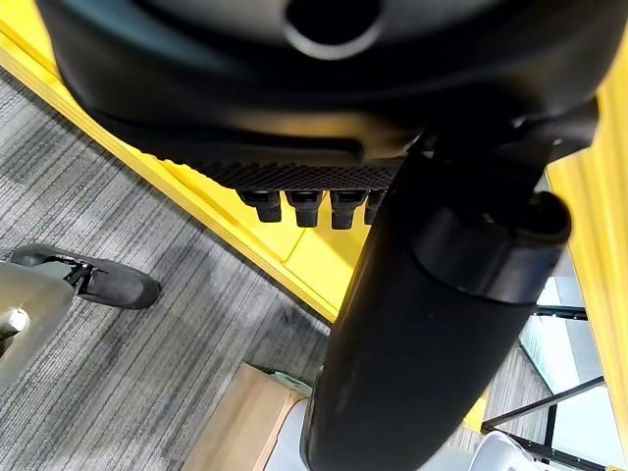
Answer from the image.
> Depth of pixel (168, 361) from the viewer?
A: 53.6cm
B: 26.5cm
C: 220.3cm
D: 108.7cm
A
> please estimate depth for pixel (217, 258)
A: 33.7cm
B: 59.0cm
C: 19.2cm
B
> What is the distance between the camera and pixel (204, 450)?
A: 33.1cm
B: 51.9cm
B
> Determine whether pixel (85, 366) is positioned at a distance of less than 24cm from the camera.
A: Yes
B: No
B
